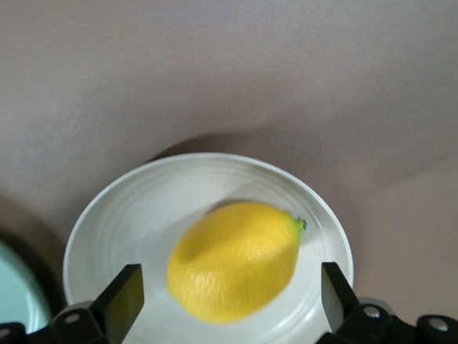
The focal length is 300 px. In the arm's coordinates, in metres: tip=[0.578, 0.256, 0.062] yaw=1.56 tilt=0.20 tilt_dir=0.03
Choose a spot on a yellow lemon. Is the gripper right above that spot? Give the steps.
Yellow lemon: at (236, 261)
Where the gripper would land: (233, 257)
Gap right in the picture ≈ 0.002 m
Gap up in the picture ≈ -0.002 m
Picture right, in the arm's axes = (cos(yaw), sin(yaw)) = (cos(1.56), sin(1.56)) = (0.011, 1.000)
Picture up, in the arm's axes = (-sin(yaw), cos(yaw)) = (-1.000, 0.011)
Move = gap right × picture right + gap up × picture up = 0.002 × (0.011, 1.000) + (-0.002) × (-1.000, 0.011) = (0.002, 0.002) m
Target = tip + move = (0.578, 0.256) + (0.002, 0.002) = (0.580, 0.258) m
Length of the move = √(0.002² + 0.002²) = 0.003 m
Lined up (within 0.02 m)? 0.003 < 0.02, so yes
